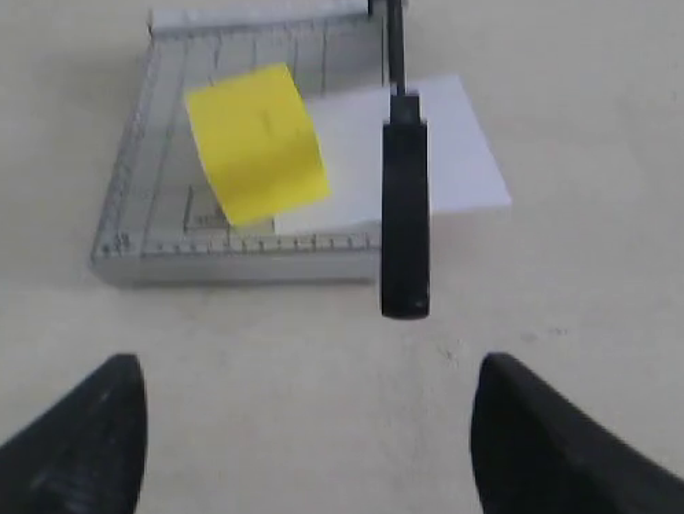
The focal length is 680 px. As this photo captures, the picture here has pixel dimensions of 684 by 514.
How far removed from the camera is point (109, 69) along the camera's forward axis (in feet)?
1.715

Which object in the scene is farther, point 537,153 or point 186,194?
point 537,153

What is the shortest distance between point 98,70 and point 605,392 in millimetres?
425

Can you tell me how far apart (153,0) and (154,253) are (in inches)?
11.32

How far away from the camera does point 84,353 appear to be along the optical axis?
398mm

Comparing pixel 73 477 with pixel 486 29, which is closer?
pixel 73 477

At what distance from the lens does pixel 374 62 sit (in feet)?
1.448

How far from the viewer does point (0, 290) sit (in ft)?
1.399

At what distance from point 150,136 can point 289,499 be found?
23.6 cm

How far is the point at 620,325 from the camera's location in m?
0.371

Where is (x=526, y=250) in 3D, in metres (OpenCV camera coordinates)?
(0.107, -0.004, 0.399)

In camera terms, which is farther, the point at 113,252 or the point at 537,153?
the point at 537,153

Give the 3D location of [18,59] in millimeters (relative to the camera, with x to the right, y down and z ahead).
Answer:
(-266, -162, 543)

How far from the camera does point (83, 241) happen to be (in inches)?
17.25

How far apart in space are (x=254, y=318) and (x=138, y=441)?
285mm

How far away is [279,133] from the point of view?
0.339m

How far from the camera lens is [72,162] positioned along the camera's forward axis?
47.6cm

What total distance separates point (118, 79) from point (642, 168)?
1.239 feet

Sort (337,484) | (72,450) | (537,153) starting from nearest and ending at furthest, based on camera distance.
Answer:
1. (72,450)
2. (337,484)
3. (537,153)

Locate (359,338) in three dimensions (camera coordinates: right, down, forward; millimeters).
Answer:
(9, 46, 383)

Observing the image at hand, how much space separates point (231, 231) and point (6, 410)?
0.535ft

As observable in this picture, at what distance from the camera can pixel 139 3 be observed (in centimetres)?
56.3

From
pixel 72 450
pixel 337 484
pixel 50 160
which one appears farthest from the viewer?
pixel 50 160
